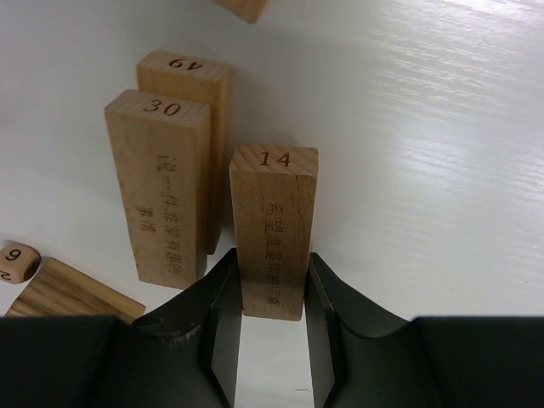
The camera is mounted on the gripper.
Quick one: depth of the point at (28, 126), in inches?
5 in.
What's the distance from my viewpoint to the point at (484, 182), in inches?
5 in.
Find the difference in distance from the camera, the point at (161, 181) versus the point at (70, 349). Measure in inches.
3 in.
